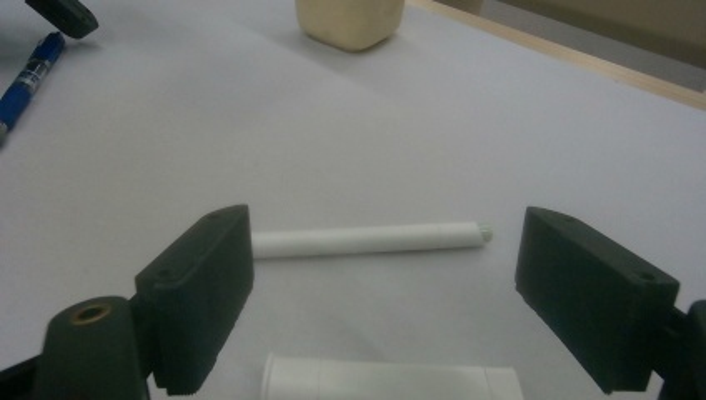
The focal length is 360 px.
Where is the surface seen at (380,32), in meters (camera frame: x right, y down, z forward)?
(0.025, -0.152, 0.328)

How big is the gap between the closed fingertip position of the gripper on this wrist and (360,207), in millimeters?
92

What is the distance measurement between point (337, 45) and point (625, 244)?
0.269 meters

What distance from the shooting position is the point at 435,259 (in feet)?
0.607

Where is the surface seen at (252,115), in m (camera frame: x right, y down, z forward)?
(-0.071, -0.059, 0.256)

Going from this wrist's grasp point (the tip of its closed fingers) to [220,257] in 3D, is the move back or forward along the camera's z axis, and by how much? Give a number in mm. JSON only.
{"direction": "back", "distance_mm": 37}

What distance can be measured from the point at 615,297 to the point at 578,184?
192 millimetres

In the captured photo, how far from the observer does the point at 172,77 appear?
0.283 metres

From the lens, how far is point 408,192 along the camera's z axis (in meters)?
0.215

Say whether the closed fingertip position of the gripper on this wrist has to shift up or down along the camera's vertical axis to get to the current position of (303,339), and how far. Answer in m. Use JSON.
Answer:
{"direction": "down", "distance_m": 0.052}

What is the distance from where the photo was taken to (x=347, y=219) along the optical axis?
19.8 cm

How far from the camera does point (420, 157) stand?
238mm

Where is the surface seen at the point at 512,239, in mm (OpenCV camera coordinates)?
(87, 21, 197)

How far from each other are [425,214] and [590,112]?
193mm

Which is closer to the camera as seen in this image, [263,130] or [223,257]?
[223,257]

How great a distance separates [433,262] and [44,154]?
236mm

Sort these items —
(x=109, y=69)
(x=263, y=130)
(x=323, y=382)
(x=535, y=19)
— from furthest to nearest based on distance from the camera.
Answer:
1. (x=535, y=19)
2. (x=109, y=69)
3. (x=263, y=130)
4. (x=323, y=382)

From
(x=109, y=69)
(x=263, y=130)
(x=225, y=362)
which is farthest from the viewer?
(x=109, y=69)

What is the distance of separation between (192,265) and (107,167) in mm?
188

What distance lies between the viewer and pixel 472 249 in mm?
191

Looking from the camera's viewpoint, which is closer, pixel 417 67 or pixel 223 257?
pixel 223 257

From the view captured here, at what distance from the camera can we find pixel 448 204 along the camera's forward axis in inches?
8.32

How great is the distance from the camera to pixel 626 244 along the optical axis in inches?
7.89

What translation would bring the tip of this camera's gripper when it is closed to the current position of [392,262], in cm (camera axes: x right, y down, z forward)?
(1.1, 2.5, 6.9)

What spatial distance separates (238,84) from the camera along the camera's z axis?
0.928 ft

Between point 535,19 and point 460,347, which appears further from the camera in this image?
point 535,19

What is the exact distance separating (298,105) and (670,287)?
24.2 cm
